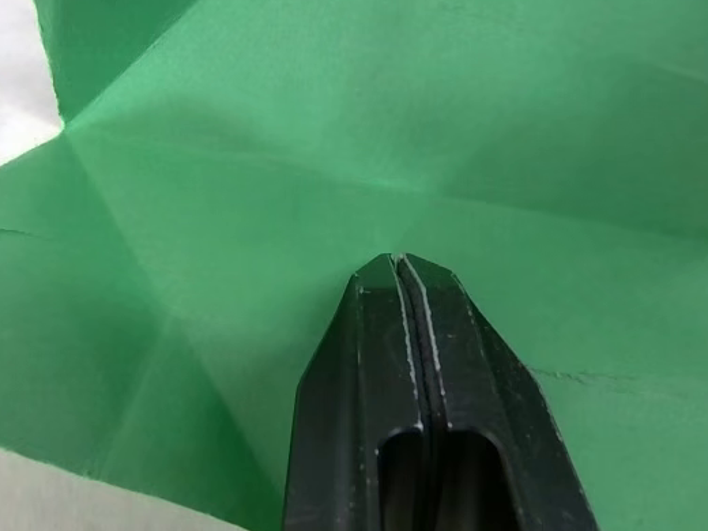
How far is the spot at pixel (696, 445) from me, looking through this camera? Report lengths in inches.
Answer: 3.8 in.
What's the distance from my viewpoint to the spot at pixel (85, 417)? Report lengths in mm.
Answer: 76 mm.
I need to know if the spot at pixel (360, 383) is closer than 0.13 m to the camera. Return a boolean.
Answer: True
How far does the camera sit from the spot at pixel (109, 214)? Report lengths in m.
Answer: 0.099 m.
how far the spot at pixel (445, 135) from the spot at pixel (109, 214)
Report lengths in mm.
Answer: 68 mm.
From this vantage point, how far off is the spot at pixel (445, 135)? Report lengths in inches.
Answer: 4.3 in.
